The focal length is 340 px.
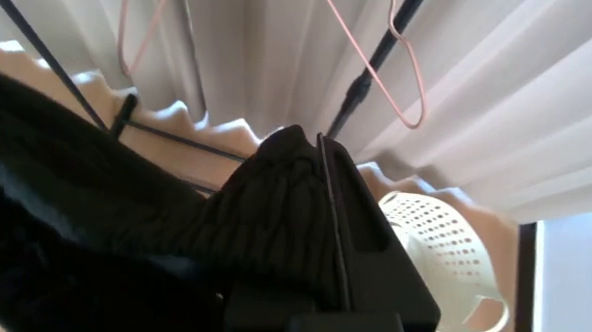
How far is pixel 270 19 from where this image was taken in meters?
0.76

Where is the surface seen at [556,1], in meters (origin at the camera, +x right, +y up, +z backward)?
(0.449, 0.284, -0.584)

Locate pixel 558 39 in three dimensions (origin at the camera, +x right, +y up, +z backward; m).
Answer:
(0.491, 0.237, -0.635)

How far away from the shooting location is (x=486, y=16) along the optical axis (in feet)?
2.02

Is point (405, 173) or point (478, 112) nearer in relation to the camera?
point (478, 112)

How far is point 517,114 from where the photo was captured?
34.04 inches

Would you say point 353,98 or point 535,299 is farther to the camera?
point 535,299

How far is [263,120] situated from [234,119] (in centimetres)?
19.1

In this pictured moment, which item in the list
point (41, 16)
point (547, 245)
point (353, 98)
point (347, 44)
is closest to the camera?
point (353, 98)

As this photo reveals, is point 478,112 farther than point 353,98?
Yes

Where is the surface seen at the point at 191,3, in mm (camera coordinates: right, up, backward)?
(-245, 383, -777)

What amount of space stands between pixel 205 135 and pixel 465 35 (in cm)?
104.3

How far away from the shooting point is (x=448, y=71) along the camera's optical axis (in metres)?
0.77

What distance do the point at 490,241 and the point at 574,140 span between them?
68.7 cm

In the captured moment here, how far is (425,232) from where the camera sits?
129.0 cm

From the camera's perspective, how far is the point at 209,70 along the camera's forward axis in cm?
101.8

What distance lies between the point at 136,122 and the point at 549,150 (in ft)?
4.80

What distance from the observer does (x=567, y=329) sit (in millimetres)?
1138

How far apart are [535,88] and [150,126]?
1.31 meters

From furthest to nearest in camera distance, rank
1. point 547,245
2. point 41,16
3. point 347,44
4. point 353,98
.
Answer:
point 547,245
point 41,16
point 347,44
point 353,98

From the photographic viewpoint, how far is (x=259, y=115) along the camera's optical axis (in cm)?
119.6

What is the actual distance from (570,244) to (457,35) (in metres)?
1.01

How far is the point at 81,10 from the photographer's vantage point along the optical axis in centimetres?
95.5
